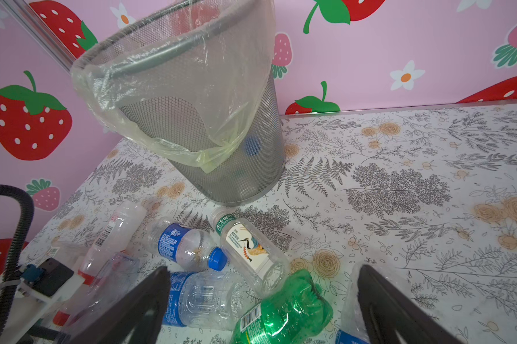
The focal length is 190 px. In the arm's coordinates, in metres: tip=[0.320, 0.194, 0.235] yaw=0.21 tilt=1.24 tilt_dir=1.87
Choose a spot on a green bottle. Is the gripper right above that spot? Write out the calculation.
Green bottle: pixel (291, 317)
Where the gripper would land: (300, 324)
Error right in the image: about -0.010 m
Error up in the image: about 0.006 m
Image right, in the arm's axes = (cos(yaw), sin(yaw)) = (cos(0.21), sin(0.21)) = (0.978, 0.208)
Image up, in the arm's axes = (-sin(yaw), cos(yaw)) = (-0.208, 0.978)
Move = error right * image right + error up * image up = -0.010 * (0.978, 0.208) + 0.006 * (-0.208, 0.978) = (-0.011, 0.004) m
Target = tip + move = (0.320, 0.194) + (-0.011, 0.004) = (0.309, 0.198) m
Distance to move = sqrt((-0.011)^2 + 0.004^2) = 0.012 m
Lined up (within 0.02 m)? 0.012 < 0.02, so yes
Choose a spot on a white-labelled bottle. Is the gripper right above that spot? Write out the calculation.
White-labelled bottle: pixel (258, 259)
Where the gripper would land: (300, 324)
Error right in the image: about -0.044 m
Error up in the image: about 0.065 m
Image right, in the arm's axes = (cos(yaw), sin(yaw)) = (cos(0.21), sin(0.21)) = (0.978, 0.208)
Image up, in the arm's axes = (-sin(yaw), cos(yaw)) = (-0.208, 0.978)
Move = error right * image right + error up * image up = -0.044 * (0.978, 0.208) + 0.065 * (-0.208, 0.978) = (-0.057, 0.054) m
Target = tip + move = (0.320, 0.194) + (-0.057, 0.054) = (0.263, 0.248) m
Distance to move = sqrt((-0.057)^2 + 0.054^2) = 0.079 m
Lined up (within 0.02 m)? 0.079 >= 0.02, so no
